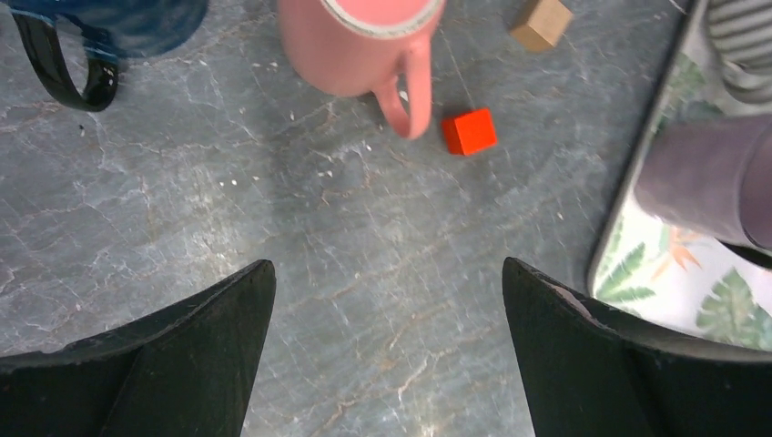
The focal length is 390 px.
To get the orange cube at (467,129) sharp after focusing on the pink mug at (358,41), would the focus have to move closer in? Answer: No.
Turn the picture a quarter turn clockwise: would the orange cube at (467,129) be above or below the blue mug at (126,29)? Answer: Below.
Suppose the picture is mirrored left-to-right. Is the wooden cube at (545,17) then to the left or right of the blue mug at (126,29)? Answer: Left.
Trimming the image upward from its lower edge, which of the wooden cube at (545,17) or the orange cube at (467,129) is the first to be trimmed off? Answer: The orange cube.
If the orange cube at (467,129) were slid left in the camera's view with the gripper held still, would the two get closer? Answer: Yes.
